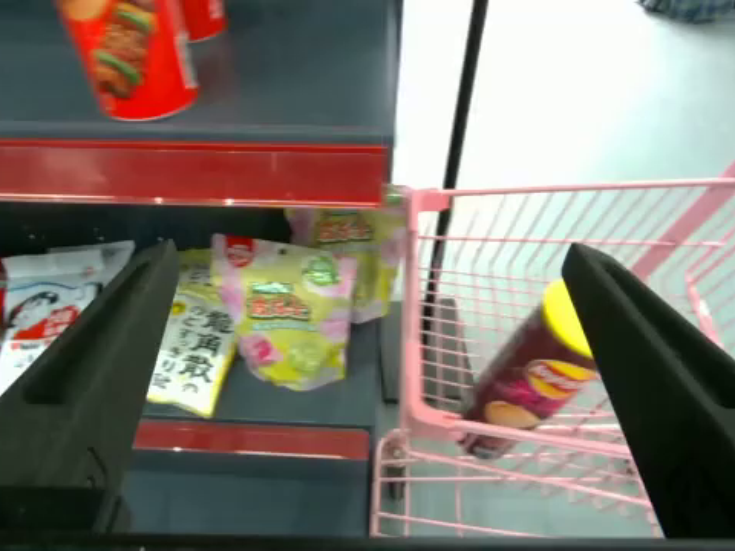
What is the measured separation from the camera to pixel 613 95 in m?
2.338

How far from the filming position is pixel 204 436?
0.639 metres

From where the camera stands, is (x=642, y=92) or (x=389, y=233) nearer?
(x=389, y=233)

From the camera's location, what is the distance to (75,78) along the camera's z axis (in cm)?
36.0

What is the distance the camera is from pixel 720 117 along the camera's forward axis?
2.263m

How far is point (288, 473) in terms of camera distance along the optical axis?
38.22 inches

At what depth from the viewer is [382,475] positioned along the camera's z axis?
0.997m

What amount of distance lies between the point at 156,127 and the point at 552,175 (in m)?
1.845

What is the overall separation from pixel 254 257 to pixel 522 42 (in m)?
2.504

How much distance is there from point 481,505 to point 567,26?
100.84 inches

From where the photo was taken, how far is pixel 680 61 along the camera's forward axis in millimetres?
2561

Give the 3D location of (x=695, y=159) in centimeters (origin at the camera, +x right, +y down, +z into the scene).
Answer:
(126.4, -44.8, 206.8)

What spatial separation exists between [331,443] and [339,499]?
14.55 inches

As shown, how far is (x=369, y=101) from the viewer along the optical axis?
33.9 cm

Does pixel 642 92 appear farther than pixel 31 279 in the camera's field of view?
Yes

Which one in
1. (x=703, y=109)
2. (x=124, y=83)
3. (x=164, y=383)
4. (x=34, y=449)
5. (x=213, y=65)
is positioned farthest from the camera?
(x=703, y=109)

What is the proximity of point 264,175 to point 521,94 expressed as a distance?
2263 millimetres

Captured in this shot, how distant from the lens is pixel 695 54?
2.624m

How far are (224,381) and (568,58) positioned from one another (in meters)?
2.492

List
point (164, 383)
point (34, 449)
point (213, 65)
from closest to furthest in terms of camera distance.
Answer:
point (34, 449) < point (213, 65) < point (164, 383)

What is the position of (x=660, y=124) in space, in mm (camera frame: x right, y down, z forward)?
(1214, -630, 2214)

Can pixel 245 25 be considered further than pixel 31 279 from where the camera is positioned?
No

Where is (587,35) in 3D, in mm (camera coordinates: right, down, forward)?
(1109, -1223, 2676)
